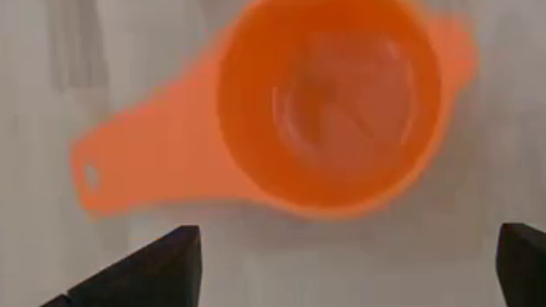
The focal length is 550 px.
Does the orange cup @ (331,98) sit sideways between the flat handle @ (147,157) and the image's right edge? yes
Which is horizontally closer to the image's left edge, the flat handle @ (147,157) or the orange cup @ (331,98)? the flat handle
